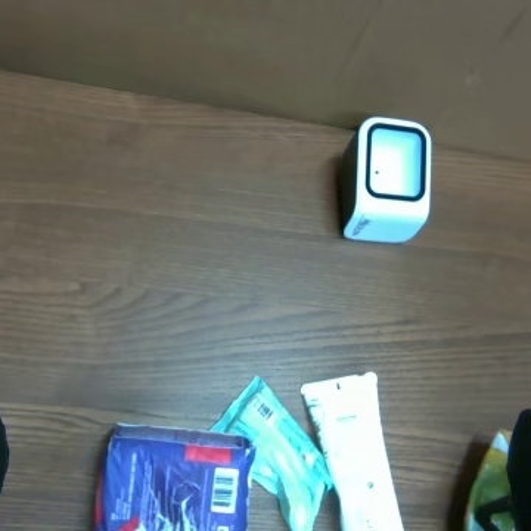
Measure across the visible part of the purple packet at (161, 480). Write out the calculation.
Actual size ~ 11.6 cm
Edges: (102, 477), (247, 486)
Size in pixels = sqrt((247 - 102)**2 + (486 - 477)**2) = 145 px
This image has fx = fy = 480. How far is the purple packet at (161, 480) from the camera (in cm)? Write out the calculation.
Distance from the camera = focal length * actual size / size in pixels = 480 * 11.6 / 145 = 38.4 cm
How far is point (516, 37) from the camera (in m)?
0.502
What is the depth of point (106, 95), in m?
0.582
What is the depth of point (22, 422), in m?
0.431
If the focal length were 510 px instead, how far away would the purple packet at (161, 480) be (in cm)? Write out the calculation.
Distance from the camera = focal length * actual size / size in pixels = 510 * 11.6 / 145 = 40.8 cm
